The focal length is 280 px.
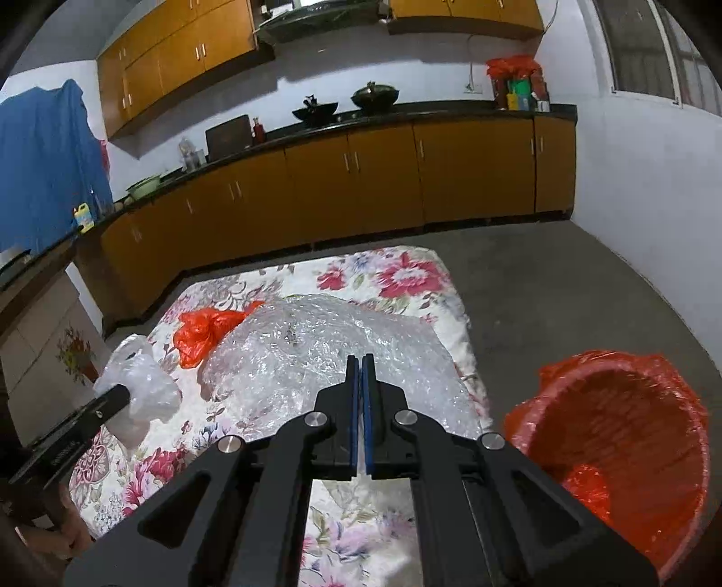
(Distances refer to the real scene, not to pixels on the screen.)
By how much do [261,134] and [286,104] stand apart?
30.1cm

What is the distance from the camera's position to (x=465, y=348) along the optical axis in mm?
299

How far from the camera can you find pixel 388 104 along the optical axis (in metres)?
1.47

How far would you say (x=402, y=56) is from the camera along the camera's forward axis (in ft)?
4.81

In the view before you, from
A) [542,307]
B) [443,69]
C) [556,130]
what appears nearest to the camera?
[542,307]

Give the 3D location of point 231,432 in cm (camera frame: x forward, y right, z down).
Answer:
(24.8, -13.8, 14.8)

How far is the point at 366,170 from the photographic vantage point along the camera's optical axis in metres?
1.50

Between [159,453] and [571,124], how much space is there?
2.29 metres

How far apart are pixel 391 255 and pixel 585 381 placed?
14.54 inches

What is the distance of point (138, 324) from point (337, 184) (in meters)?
1.67

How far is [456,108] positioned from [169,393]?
2.25m

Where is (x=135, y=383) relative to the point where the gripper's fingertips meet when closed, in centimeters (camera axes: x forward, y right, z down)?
(3.2, -18.2, 3.5)

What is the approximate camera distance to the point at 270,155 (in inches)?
56.75

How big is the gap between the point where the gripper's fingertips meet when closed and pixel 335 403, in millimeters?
44

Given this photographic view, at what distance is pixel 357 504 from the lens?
176 millimetres

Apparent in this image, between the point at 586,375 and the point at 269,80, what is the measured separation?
93.61 inches

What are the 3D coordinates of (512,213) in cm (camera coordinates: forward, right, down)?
(159.3, 100.9, -53.0)

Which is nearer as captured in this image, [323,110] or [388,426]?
[388,426]

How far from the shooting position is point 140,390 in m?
0.16

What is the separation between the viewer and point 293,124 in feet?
5.85

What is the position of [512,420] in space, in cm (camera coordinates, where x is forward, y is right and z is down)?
(22.5, 15.0, 12.5)

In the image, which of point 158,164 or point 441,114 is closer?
point 441,114

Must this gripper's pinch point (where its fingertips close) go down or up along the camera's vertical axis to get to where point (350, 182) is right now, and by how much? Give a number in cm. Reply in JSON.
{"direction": "up", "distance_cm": 68.5}

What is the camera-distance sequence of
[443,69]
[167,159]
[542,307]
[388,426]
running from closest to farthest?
[388,426], [542,307], [443,69], [167,159]

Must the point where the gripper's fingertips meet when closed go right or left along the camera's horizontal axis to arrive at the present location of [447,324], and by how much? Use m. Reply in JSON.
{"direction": "right", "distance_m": 0.105}

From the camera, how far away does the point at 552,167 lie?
4.510 ft
